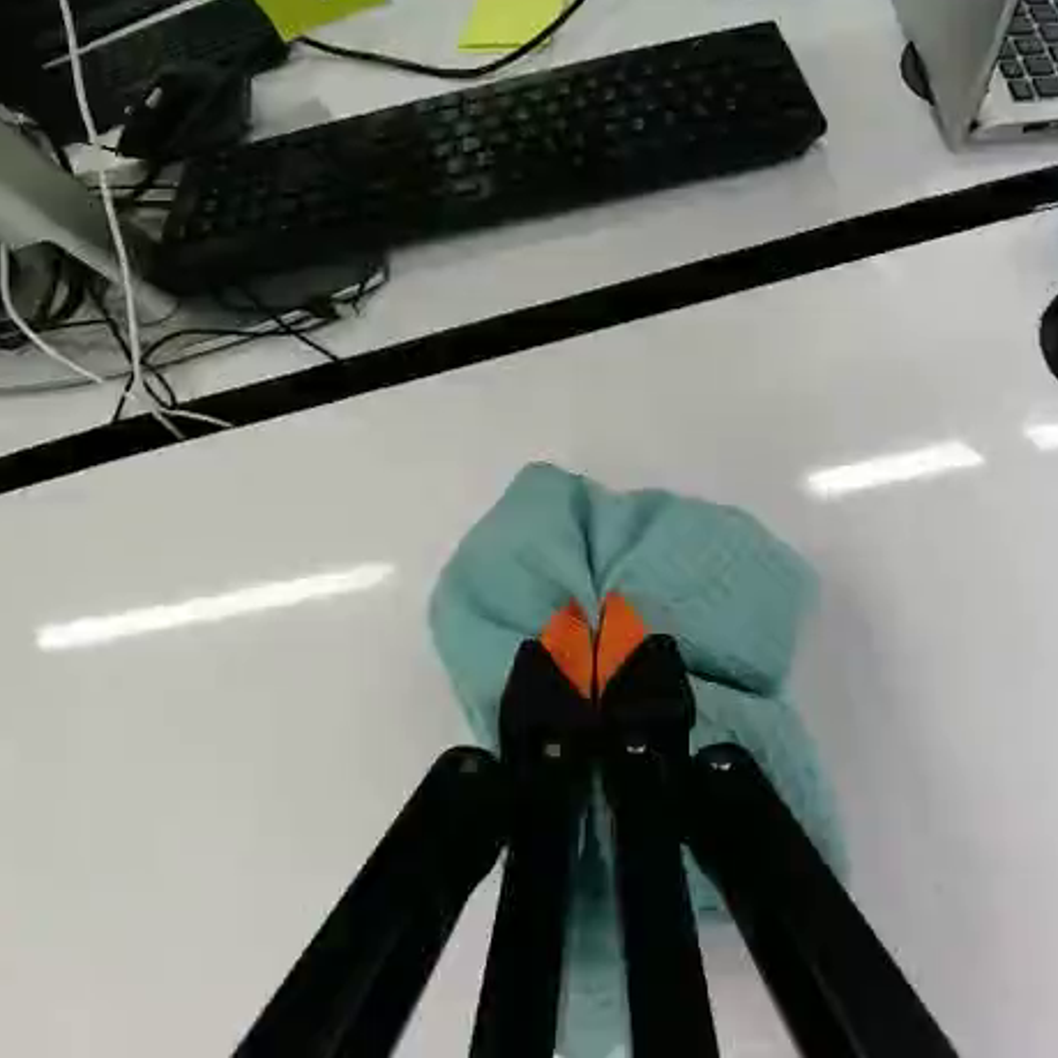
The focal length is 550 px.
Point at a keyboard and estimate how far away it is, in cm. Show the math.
Position in the image: (704, 107)
Edges: (164, 228), (804, 84)
Size in the image = sqrt((804 - 164)**2 + (228 - 84)**2) = 656 px
Physical size ~ 43.4 cm
Depth = focal length * physical size / size in the image = 550 * 43.4 / 656 = 36.4 cm
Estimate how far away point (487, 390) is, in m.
0.340
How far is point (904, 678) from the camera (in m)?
0.252
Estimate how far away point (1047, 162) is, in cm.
31.7
